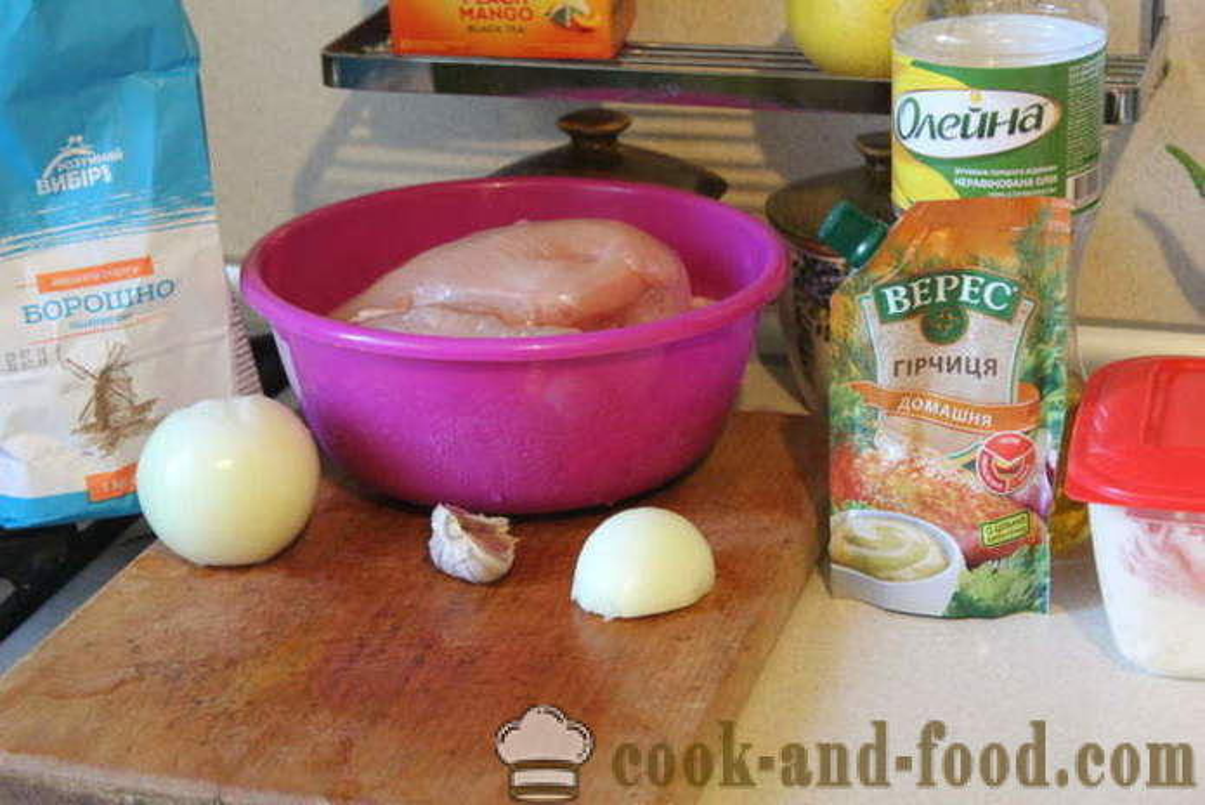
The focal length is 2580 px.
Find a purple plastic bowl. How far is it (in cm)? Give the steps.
Location: (514, 382)
Edge pixels: (280, 346), (748, 351)
Apparent size = √((748 - 280)² + (351 - 346)²) = 468 px
Real size ≈ 21.1 cm
Distance from the camera = focal length × real size / apparent size = 2580 × 21.1 / 468 = 116.3 cm
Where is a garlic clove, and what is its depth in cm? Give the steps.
Location: (470, 545)
Edge pixels: (432, 526), (512, 564)
Apparent size = √((512 - 432)² + (564 - 526)²) = 89 px
Real size ≈ 3.9 cm
Distance from the camera = focal length × real size / apparent size = 2580 × 3.9 / 89 = 113.1 cm
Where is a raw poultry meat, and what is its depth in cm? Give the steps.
Location: (529, 281)
Edge pixels: (332, 313), (685, 271)
Apparent size = √((685 - 332)² + (313 - 271)²) = 355 px
Real size ≈ 16.5 cm
Distance from the camera = focal length × real size / apparent size = 2580 × 16.5 / 355 = 119.9 cm
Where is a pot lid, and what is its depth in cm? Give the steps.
Location: (614, 157)
Edge pixels: (500, 169), (727, 183)
Apparent size = √((727 - 500)² + (183 - 169)²) = 227 px
Real size ≈ 11.7 cm
Distance from the camera = focal length × real size / apparent size = 2580 × 11.7 / 227 = 133.0 cm
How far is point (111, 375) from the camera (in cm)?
121.4
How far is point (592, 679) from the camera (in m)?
1.07
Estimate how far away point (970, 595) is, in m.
1.12
